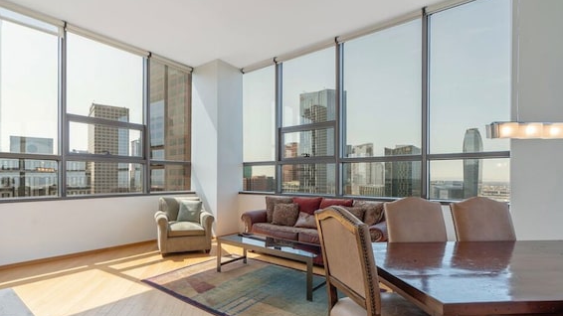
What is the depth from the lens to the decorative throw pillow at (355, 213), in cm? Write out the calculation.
Opposite edges: (343, 207), (362, 221)
Physical span across the view ~ 30.8 cm
Apparent span = sqrt((362 - 343)**2 + (221 - 207)**2) = 24 px
Focal length ~ 290 px
Depth = focal length * physical span / apparent span = 290 * 30.8 / 24 = 372.2 cm
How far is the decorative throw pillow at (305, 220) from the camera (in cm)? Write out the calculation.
Opposite edges: (294, 225), (317, 225)
Physical span across the view ~ 33.7 cm
Apparent span = 317 - 294 = 23 px
Depth = focal length * physical span / apparent span = 290 * 33.7 / 23 = 424.9 cm
